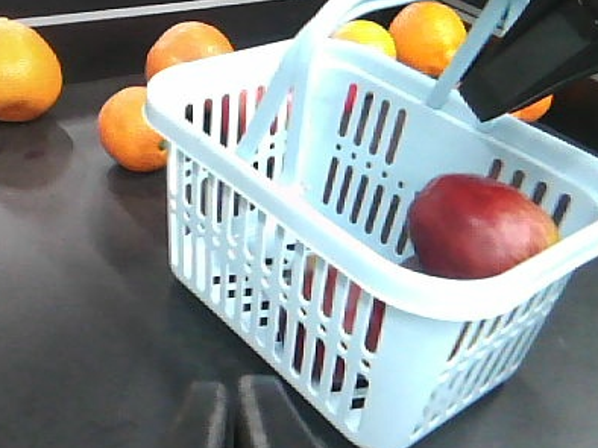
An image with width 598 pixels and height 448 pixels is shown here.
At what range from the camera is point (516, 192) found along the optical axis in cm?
45.3

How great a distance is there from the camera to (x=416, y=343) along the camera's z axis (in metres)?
0.39

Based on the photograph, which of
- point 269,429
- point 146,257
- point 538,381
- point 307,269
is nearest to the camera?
point 269,429

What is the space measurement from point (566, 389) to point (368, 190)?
7.82 inches

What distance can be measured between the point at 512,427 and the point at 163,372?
8.82 inches

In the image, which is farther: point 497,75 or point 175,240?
point 175,240

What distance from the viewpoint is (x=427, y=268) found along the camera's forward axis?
464 mm

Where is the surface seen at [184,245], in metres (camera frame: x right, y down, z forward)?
(-0.078, 0.015, 0.513)

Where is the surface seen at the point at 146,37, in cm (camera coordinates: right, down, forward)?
(-16.9, -20.7, 83.6)

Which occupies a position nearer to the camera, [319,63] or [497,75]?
[497,75]

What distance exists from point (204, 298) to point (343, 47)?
216 millimetres

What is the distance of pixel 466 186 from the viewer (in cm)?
44.8

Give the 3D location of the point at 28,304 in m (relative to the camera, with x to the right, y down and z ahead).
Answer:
(-0.189, 0.056, 0.517)

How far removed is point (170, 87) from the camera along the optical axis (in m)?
0.49

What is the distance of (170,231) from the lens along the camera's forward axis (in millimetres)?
519

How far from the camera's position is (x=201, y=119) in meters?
0.53

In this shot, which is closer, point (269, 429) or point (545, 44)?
point (269, 429)

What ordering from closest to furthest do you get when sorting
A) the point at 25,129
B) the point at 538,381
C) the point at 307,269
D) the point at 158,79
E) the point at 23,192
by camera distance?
the point at 307,269 → the point at 158,79 → the point at 538,381 → the point at 23,192 → the point at 25,129

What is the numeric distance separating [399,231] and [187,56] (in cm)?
29.1

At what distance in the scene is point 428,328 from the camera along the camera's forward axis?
384 mm

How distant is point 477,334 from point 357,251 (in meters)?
0.10

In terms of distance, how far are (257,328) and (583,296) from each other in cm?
28.4

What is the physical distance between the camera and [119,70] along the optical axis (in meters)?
0.84
